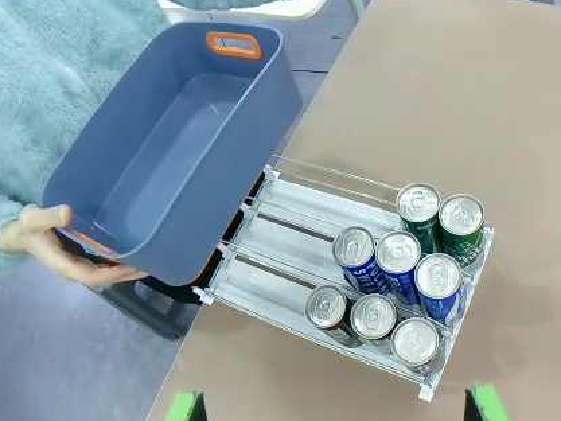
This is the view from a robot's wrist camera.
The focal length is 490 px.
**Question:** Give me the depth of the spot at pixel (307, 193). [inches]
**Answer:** 30

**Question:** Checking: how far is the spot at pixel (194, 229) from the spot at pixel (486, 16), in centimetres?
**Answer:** 69

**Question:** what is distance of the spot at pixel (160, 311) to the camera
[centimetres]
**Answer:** 170

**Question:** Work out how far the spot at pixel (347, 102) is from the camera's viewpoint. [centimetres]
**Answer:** 83

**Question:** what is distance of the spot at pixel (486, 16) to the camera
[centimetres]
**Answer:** 82

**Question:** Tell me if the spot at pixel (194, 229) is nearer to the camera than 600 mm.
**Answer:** yes

